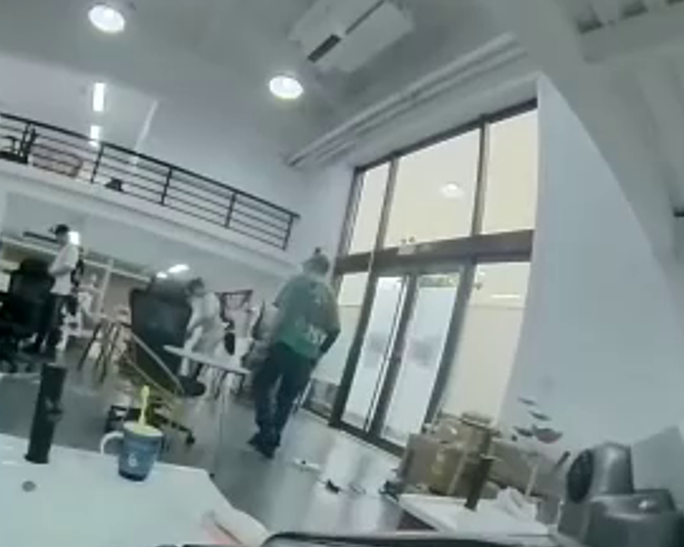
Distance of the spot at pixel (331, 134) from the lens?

around 646.5 centimetres

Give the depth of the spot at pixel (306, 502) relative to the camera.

around 204.8 centimetres

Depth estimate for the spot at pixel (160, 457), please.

around 188.8 centimetres

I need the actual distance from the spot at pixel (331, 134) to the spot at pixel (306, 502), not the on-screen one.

around 569.5 centimetres

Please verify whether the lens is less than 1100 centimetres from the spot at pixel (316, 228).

yes

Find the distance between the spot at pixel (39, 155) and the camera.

around 480.2 centimetres

